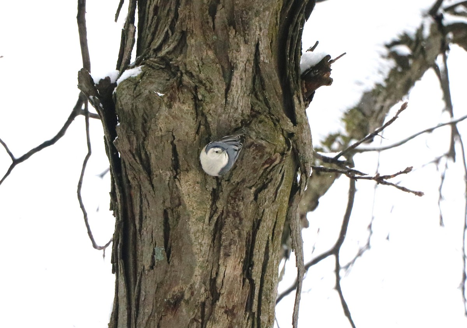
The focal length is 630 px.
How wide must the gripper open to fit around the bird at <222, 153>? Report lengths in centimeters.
approx. 6.0cm
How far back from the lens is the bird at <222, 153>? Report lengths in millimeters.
approx. 1160mm
